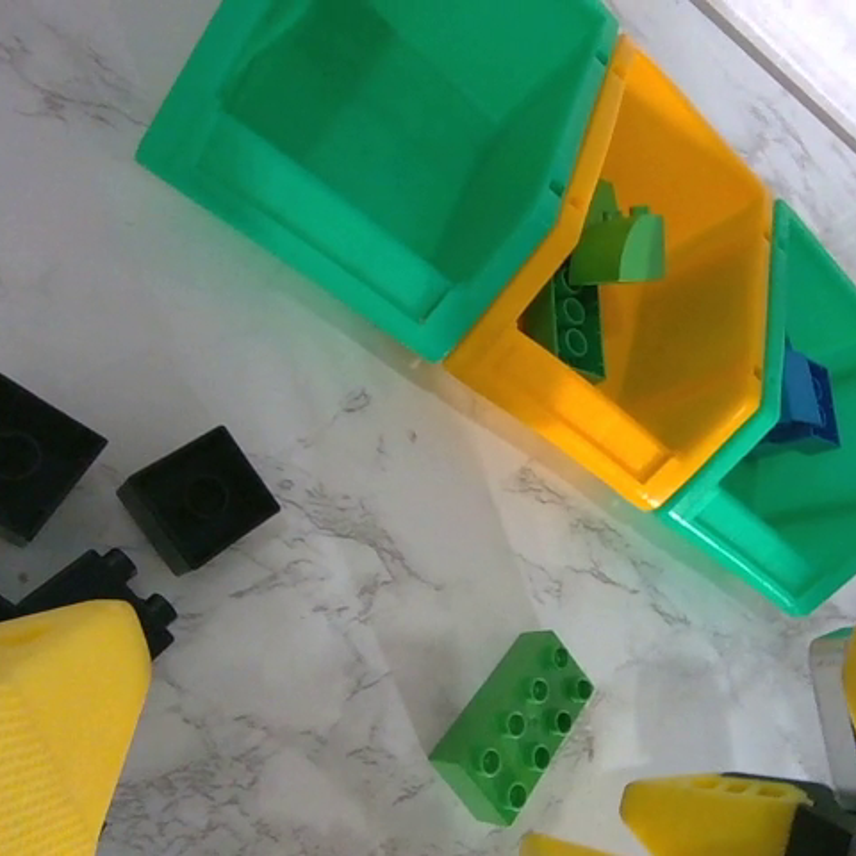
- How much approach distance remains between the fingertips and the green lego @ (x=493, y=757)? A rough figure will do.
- ~8 cm
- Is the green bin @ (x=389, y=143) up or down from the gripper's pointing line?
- up
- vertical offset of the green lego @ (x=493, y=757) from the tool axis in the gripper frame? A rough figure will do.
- 14 cm down
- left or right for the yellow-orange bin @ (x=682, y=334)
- right
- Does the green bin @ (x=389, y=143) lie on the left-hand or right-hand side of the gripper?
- left
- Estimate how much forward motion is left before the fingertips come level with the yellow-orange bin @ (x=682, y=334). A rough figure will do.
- ~26 cm
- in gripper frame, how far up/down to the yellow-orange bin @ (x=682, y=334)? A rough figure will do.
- 6 cm down
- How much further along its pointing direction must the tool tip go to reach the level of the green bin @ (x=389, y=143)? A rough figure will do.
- ~27 cm
